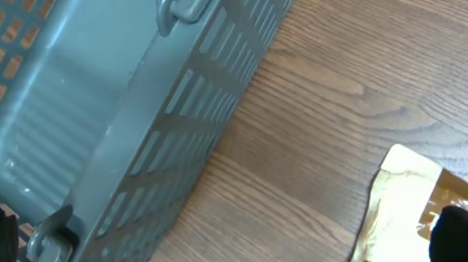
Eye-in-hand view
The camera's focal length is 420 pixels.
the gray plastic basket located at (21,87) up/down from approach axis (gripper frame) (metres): down: 0.141
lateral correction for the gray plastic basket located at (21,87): left
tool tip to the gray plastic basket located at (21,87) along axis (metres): 0.346
